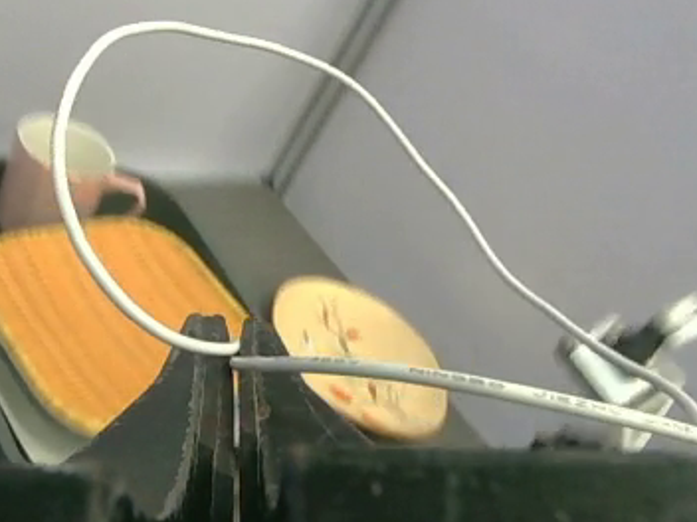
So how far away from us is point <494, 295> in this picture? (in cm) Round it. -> 85 centimetres.
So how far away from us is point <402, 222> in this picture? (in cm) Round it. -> 92 centimetres.
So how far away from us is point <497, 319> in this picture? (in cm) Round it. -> 85 centimetres.
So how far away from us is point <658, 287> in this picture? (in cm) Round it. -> 74 centimetres.
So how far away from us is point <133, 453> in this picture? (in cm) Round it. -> 8 centimetres.
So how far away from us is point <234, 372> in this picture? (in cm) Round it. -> 11 centimetres.
